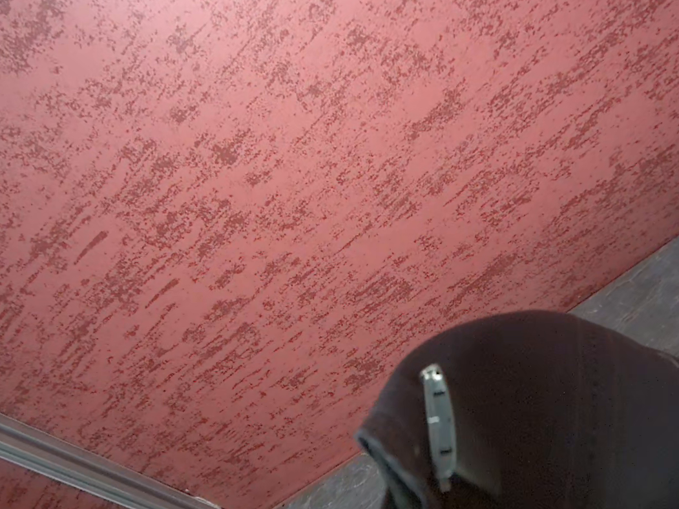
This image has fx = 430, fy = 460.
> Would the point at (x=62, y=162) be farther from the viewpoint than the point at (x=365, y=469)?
Nope.
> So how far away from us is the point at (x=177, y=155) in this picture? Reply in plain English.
The point at (x=177, y=155) has a depth from the camera of 19 inches.
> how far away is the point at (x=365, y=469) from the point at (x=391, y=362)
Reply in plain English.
From the point at (x=391, y=362) to the point at (x=365, y=469) it is 7 inches.
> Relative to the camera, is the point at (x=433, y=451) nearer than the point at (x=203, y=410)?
Yep.
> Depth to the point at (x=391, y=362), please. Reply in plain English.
Measured from the camera, the point at (x=391, y=362) is 25 inches away.
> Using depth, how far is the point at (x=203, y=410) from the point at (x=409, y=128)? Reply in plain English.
The point at (x=409, y=128) lies at a distance from the point at (x=203, y=410) of about 20 inches.
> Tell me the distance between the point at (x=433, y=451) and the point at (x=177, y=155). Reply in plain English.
From the point at (x=433, y=451) to the point at (x=177, y=155) it is 18 inches.
